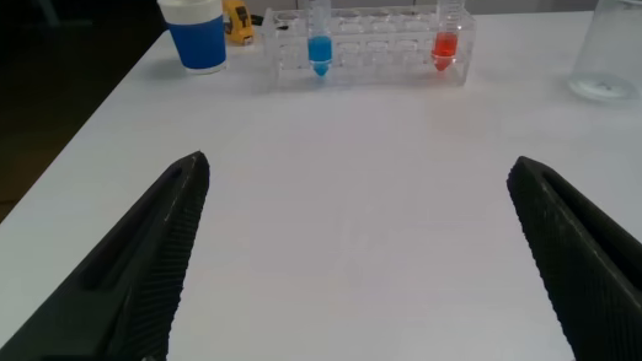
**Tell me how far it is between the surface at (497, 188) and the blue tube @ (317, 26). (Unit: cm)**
approx. 26.2 cm

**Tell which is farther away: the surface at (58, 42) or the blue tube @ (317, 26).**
the surface at (58, 42)

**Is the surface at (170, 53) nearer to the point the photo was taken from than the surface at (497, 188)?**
nope

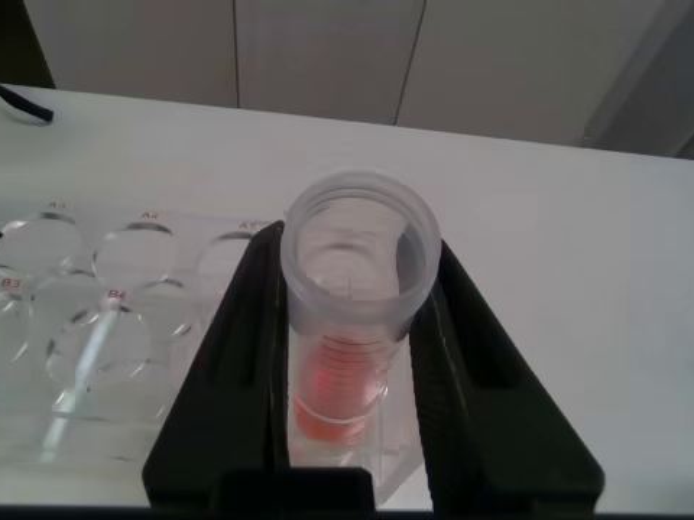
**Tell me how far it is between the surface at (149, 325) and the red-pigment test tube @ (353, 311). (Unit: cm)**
approx. 8.2 cm

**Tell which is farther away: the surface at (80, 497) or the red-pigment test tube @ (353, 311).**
the surface at (80, 497)

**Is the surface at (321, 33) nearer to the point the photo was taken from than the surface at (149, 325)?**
nope

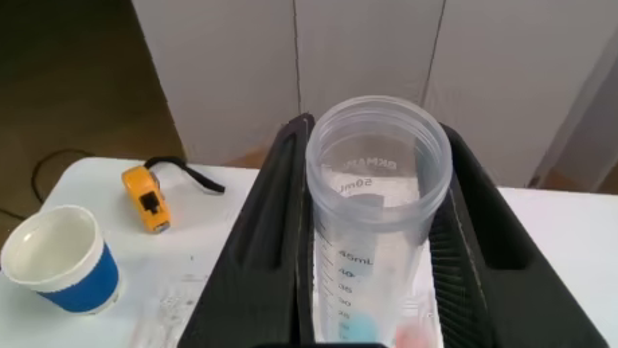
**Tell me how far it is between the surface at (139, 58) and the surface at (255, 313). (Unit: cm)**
approx. 209.3 cm

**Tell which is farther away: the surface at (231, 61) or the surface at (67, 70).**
the surface at (67, 70)

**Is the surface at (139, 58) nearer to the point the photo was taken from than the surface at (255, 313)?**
nope

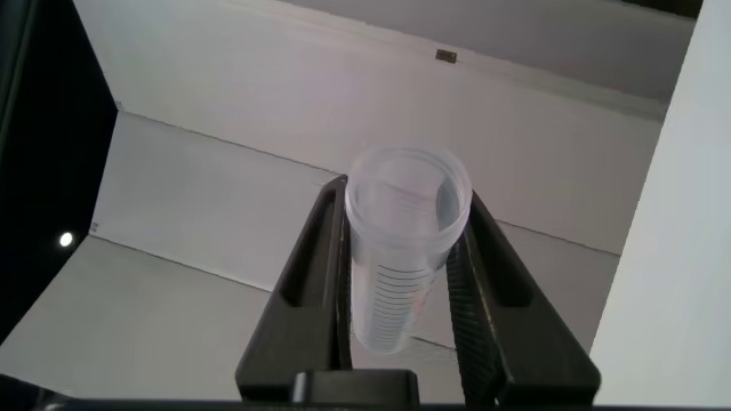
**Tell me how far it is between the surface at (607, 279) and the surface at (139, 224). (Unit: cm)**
approx. 138.8 cm

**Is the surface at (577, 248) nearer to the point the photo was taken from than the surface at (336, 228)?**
nope

